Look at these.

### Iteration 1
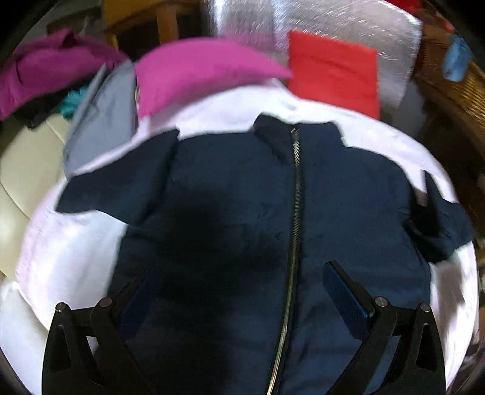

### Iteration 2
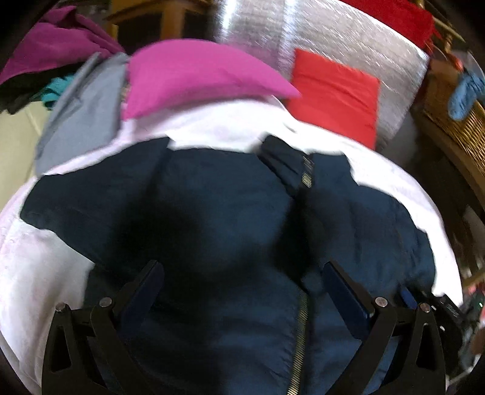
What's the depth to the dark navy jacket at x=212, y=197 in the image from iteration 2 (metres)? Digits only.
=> 0.217
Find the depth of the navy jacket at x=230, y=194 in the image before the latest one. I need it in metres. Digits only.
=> 0.245
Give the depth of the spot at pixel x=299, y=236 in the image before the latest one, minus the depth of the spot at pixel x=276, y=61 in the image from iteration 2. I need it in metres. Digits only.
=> -0.373
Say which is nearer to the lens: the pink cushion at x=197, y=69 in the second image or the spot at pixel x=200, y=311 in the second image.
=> spot at pixel x=200, y=311 in the second image
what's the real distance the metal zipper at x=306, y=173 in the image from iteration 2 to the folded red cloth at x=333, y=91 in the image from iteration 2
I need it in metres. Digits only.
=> 0.499
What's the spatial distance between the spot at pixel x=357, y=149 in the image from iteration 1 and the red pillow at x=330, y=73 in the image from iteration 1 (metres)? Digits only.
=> 0.428
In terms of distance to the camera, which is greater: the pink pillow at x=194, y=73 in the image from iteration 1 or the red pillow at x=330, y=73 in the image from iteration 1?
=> red pillow
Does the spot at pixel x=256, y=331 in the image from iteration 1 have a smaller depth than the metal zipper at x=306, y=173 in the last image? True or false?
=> true
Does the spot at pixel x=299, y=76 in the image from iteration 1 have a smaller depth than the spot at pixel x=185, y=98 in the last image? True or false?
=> false
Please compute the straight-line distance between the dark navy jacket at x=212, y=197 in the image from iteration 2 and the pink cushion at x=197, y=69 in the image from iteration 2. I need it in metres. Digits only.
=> 0.248
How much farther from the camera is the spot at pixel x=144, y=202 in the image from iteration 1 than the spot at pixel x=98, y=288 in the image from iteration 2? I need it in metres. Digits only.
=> 0.076
